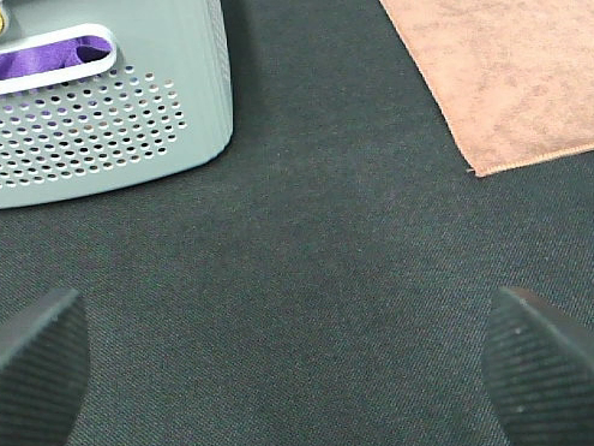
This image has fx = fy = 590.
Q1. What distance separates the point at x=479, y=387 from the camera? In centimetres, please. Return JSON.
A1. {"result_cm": 36.2}

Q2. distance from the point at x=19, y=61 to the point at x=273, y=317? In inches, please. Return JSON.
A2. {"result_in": 9.0}

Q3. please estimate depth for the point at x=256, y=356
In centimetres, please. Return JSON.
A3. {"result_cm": 38.4}

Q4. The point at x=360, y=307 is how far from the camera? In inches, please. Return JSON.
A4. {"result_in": 15.6}

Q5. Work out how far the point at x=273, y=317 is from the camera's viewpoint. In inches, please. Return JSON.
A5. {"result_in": 15.7}

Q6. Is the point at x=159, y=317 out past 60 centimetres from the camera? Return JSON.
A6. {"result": false}

